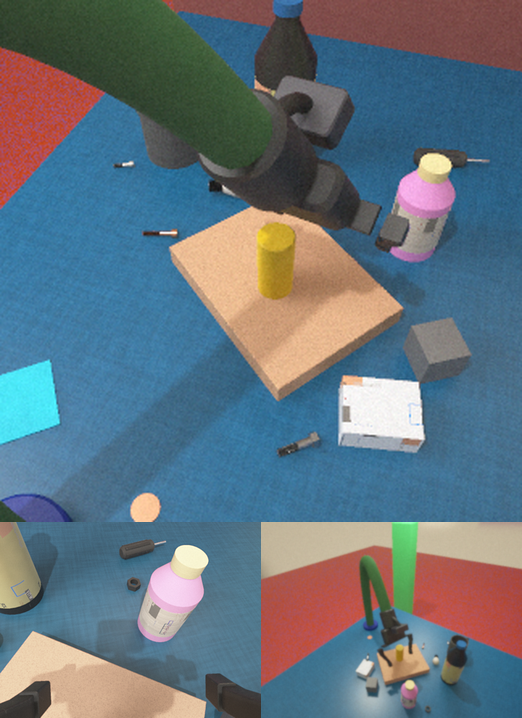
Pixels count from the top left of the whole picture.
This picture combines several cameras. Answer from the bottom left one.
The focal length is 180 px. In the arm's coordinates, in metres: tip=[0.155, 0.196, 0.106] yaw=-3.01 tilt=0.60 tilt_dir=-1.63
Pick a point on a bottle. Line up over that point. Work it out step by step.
Bottle: at (172, 594)
Spot straight below the gripper: (120, 702)
Gap right in the image ≈ 0.046 m
Gap up in the image ≈ 0.086 m
Image right, in the arm's axes = (cos(yaw), sin(yaw)) = (cos(-3.01), sin(-3.01)) = (-0.991, -0.131)
Image up, in the arm's axes = (-sin(yaw), cos(yaw)) = (0.131, -0.991)
Move = gap right * image right + gap up * image up = 0.046 * (-0.991, -0.131) + 0.086 * (0.131, -0.991) = (-0.034, -0.091) m
New position = tip + move = (0.155, 0.196) + (-0.034, -0.091) = (0.121, 0.105) m
Length of the move = sqrt((-0.034)^2 + (-0.091)^2) = 0.097 m
Lined up to begin with (within 0.02 m)? 0.097 >= 0.02, so no
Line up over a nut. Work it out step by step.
Nut: at (134, 582)
Spot straight below the gripper: (120, 702)
Gap right in the image ≈ 0.028 m
Gap up in the image ≈ 0.179 m
Image right, in the arm's axes = (cos(yaw), sin(yaw)) = (cos(-3.01), sin(-3.01)) = (-0.991, -0.131)
Image up, in the arm's axes = (-sin(yaw), cos(yaw)) = (0.131, -0.991)
Move = gap right * image right + gap up * image up = 0.028 * (-0.991, -0.131) + 0.179 * (0.131, -0.991) = (-0.004, -0.181) m
New position = tip + move = (0.155, 0.196) + (-0.004, -0.181) = (0.151, 0.015) m
Length of the move = sqrt((-0.004)^2 + (-0.181)^2) = 0.181 m
Lined up to begin with (within 0.02 m)? 0.181 >= 0.02, so no
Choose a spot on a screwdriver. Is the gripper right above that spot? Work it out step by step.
Screwdriver: at (137, 548)
Spot straight below the gripper: (120, 702)
Gap right in the image ≈ 0.034 m
Gap up in the image ≈ 0.242 m
Image right, in the arm's axes = (cos(yaw), sin(yaw)) = (cos(-3.01), sin(-3.01)) = (-0.991, -0.131)
Image up, in the arm's axes = (-sin(yaw), cos(yaw)) = (0.131, -0.991)
Move = gap right * image right + gap up * image up = 0.034 * (-0.991, -0.131) + 0.242 * (0.131, -0.991) = (-0.002, -0.244) m
New position = tip + move = (0.155, 0.196) + (-0.002, -0.244) = (0.153, -0.048) m
Length of the move = sqrt((-0.002)^2 + (-0.244)^2) = 0.244 m
Lined up (within 0.02 m)? 0.244 >= 0.02, so no
